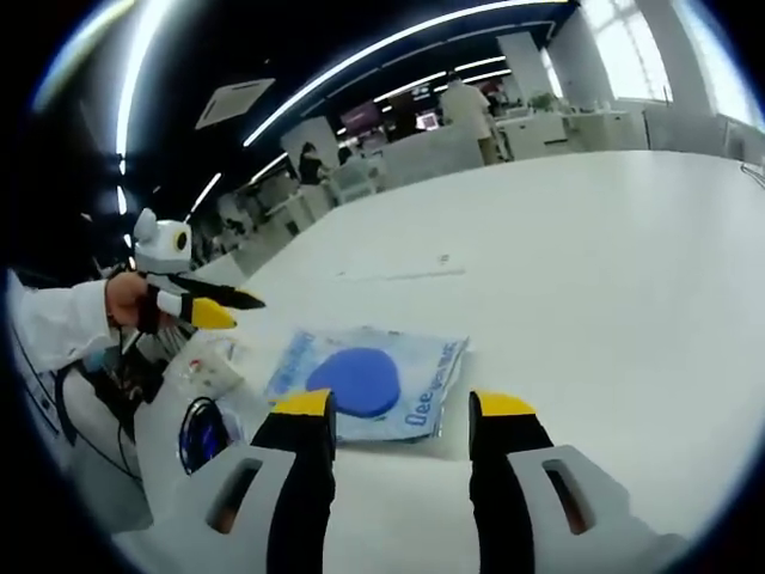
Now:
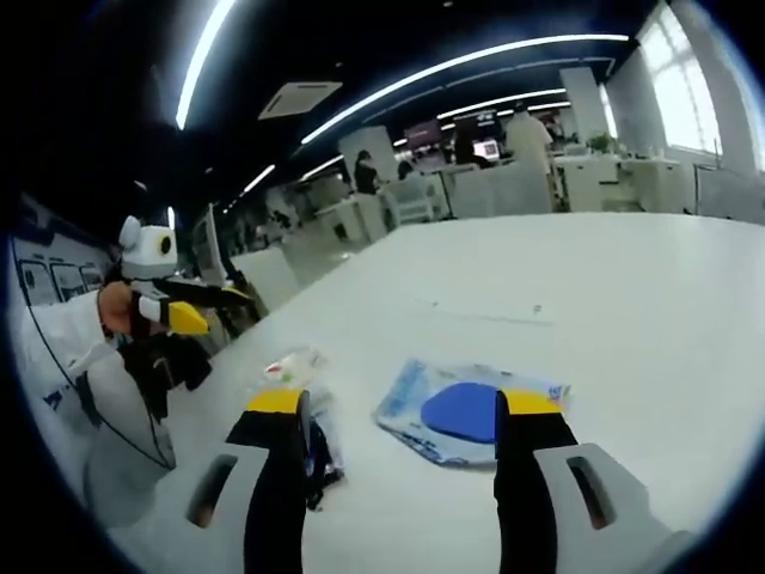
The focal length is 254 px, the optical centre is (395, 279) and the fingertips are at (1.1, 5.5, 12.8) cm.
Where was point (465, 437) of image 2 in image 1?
[347, 410]
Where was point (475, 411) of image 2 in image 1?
[363, 380]
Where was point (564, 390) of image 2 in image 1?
[461, 346]
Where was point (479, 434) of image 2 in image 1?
[362, 407]
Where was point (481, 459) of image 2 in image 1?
[358, 436]
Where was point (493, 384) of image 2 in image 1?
[379, 347]
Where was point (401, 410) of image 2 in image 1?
[290, 385]
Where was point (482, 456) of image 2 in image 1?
[362, 431]
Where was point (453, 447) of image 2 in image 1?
[339, 423]
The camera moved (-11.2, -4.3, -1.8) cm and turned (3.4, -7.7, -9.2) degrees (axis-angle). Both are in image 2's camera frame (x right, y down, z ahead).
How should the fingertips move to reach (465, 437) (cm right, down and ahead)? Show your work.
Match in image 1: (347, 410)
Lens distortion: too large to triangulate
Depth by eye ≈ 22.1 cm
Right of the camera ≈ 7.3 cm
Down from the camera ≈ 16.5 cm
From the fingertips = (right, down, depth) - fingertips = (7.3, 16.5, 22.1) - (1.1, 5.5, 12.8) = (6.2, 11.0, 9.3) cm
If I closed now, would that point be between the fingertips? no
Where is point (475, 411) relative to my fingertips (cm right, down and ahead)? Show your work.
Match in image 1: (363, 380)
Lens distortion: too large to triangulate
Depth by eye ≈ 24.3 cm
Right of the camera ≈ 8.8 cm
Down from the camera ≈ 14.7 cm
From the fingertips = (right, down, depth) - fingertips = (8.8, 14.7, 24.3) - (1.1, 5.5, 12.8) = (7.7, 9.2, 11.5) cm
If I closed now, would that point be between the fingertips? no
